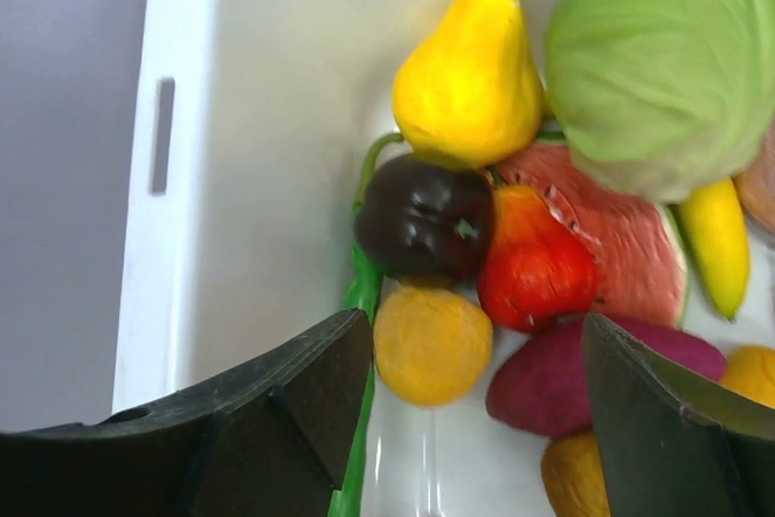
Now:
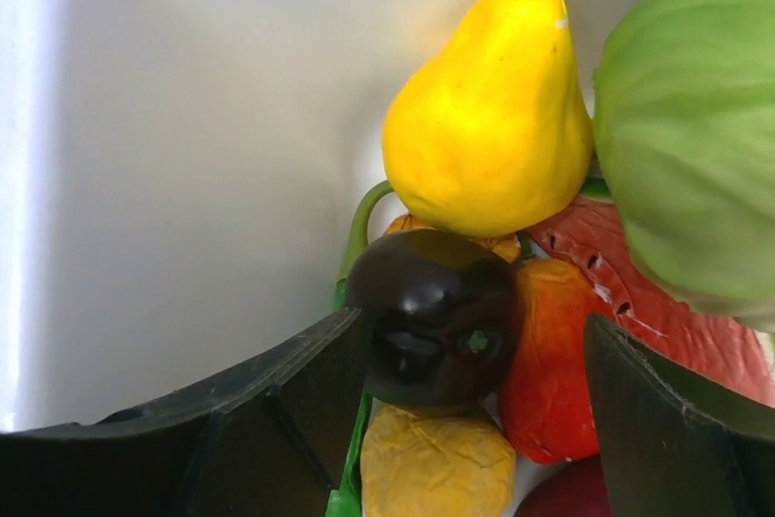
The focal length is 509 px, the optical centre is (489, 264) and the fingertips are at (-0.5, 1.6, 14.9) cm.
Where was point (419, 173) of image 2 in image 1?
[419, 110]
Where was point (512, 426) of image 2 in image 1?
[489, 297]
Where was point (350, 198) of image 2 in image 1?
[361, 149]
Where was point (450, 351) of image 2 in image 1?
[445, 230]
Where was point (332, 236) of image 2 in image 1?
[348, 178]
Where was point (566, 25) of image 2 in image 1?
[518, 6]
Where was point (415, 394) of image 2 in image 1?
[420, 262]
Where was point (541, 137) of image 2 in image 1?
[504, 84]
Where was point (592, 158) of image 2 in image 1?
[544, 113]
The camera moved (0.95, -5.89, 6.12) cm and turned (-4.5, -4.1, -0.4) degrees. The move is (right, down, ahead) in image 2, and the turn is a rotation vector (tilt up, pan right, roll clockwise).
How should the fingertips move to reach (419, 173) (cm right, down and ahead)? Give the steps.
Same point in image 1: (419, 110)
Lens distortion: small
Corrected for the turn = (419, 110) rotated by (4.5, 4.1, 0.4) degrees = (456, 66)
Disparity in y = 66 − 173 = -107 px
Pixels from centre = 66 − 264 = -198 px
Depth = (focal length × move down − pixels from centre × move ahead) / disparity = (509 × (-5.89) − (-198) × 6.12) / (-107) = (-2998.01 − (-1211.76)) / (-107) = -1786.25 / (-107) = 16.7 cm
Right of the camera = (x − centre x) × depth / focal length = (419 − 489) × 16.7 / 509 = -2.3 cm
Down from the camera = (y − centre y) × depth / focal length = (173 − 264) × 16.7 / 509 = -3.0 cm
From the fingertips = (right, down, depth) − fingertips = (-2.3, -3.0, 16.7) − (-0.5, 1.6, 14.9) = (-1.8, -4.6, 1.8) cm
If I closed now, would that point be between the fingertips? no
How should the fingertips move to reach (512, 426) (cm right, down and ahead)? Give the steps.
Same point in image 1: (489, 297)
Lens distortion: small
Corrected for the turn = (489, 297) rotated by (4.5, 4.1, 0.4) degrees = (525, 257)
Disparity in y = 257 − 426 = -169 px
Pixels from centre = 257 − 264 = -7 px
Depth = (focal length × move down − pixels from centre × move ahead) / disparity = (509 × (-5.89) − (-7) × 6.12) / (-169) = (-2998.01 − (-42.84)) / (-169) = -2955.17 / (-169) = 17.5 cm
Right of the camera = (x − centre x) × depth / focal length = (512 − 489) × 17.5 / 509 = 0.8 cm
Down from the camera = (y − centre y) × depth / focal length = (426 − 264) × 17.5 / 509 = 5.6 cm
From the fingertips = (right, down, depth) − fingertips = (0.8, 5.6, 17.5) − (-0.5, 1.6, 14.9) = (1.3, 4.0, 2.6) cm
If I closed now, would that point be between the fingertips? no
